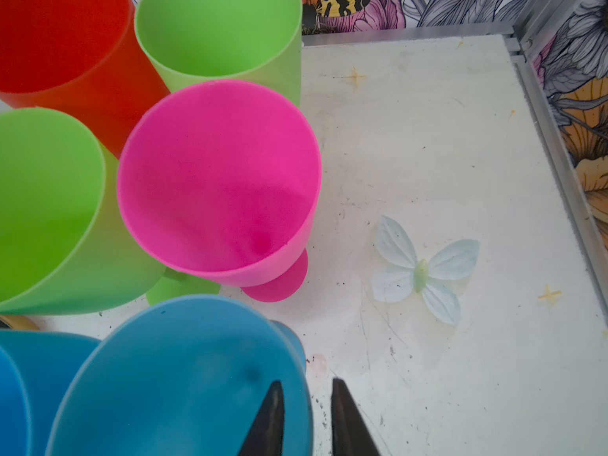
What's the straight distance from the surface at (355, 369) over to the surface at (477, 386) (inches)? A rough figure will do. About 4 in, straight-line.
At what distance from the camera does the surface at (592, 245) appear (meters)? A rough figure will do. 0.31 m, roughly.
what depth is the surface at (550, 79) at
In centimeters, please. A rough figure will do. Somewhere near 38 cm.
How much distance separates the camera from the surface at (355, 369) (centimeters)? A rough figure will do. About 23 cm.
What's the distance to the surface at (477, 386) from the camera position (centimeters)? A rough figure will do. Roughly 23 cm.
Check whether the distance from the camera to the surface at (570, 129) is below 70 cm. yes
